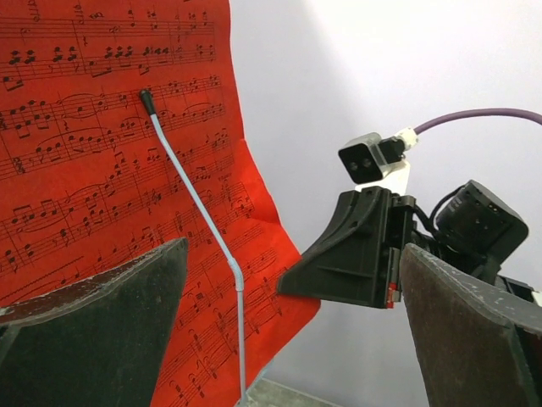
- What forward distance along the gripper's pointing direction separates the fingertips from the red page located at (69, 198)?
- 0.020 metres
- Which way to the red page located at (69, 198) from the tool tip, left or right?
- Left
